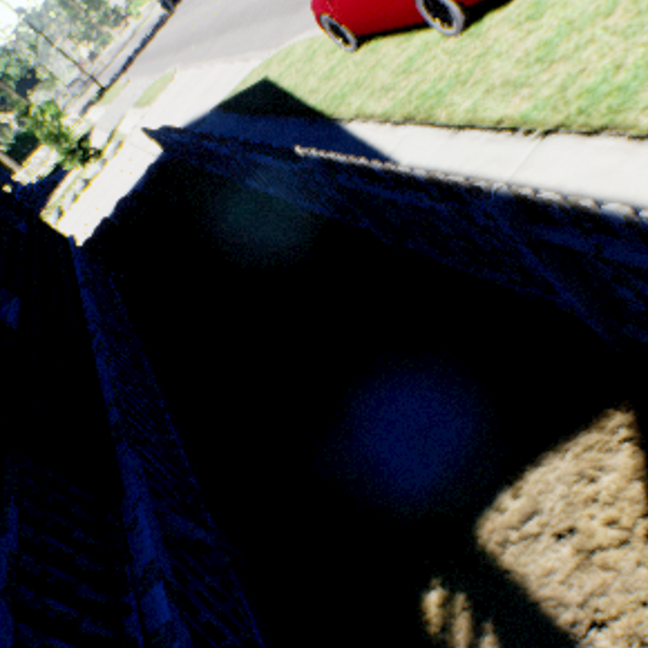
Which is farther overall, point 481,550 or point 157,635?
point 481,550

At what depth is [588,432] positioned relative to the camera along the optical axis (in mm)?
3766

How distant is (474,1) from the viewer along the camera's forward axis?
750cm

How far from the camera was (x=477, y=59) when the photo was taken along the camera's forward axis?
7.39 metres

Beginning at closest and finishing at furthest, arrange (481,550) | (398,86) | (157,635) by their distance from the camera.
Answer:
(157,635) → (481,550) → (398,86)

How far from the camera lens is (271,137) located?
11400 mm

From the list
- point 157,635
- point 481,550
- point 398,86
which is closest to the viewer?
point 157,635

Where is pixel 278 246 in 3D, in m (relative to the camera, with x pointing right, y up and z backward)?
(-0.54, 0.95, -8.59)

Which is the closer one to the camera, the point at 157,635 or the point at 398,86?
the point at 157,635

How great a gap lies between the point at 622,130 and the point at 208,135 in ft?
17.8

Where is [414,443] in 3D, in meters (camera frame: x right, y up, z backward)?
(0.60, -0.77, -4.71)

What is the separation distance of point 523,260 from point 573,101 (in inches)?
89.7

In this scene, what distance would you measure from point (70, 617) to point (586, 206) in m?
2.89

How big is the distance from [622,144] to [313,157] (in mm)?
2219

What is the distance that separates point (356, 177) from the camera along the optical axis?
5.12m

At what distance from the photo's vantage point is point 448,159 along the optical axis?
257 inches

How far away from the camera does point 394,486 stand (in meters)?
4.61

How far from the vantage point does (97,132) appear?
36338 mm

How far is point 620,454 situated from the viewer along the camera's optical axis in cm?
355

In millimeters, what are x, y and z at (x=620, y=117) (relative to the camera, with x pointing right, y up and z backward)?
(2104, 1476, -5006)

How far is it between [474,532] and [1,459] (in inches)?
112

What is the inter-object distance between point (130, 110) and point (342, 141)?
77.6ft
